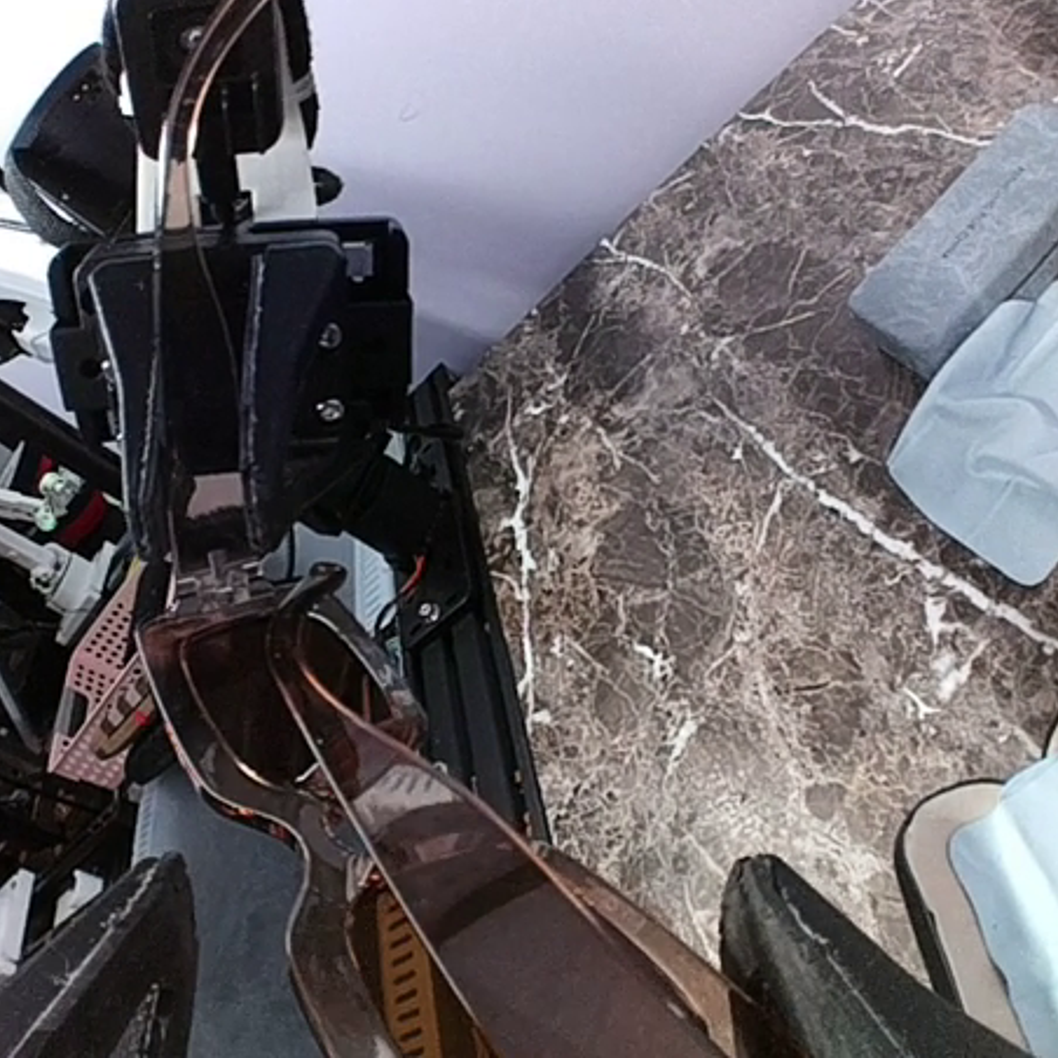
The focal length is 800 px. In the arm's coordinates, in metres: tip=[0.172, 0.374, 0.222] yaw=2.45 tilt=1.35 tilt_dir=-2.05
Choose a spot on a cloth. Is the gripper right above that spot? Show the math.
Cloth: at (1047, 427)
Where the gripper would land: (458, 905)
Offset right in the picture ≈ 0.127 m
Offset up in the picture ≈ 0.171 m
Picture right, in the arm's axes = (cos(yaw), sin(yaw)) = (cos(2.45), sin(2.45)) = (-0.770, 0.638)
Picture up, in the arm's axes = (-sin(yaw), cos(yaw)) = (-0.638, -0.770)
Move = offset right × picture right + offset up × picture up = 0.127 × (-0.770, 0.638) + 0.171 × (-0.638, -0.770) = (-0.207, -0.051) m
New position = tip + move = (0.172, 0.374) + (-0.207, -0.051) = (-0.035, 0.323) m
Distance to move = √((-0.207)² + (-0.051)²) = 0.213 m
Lined up (within 0.02 m)? 0.213 ≥ 0.02, so no
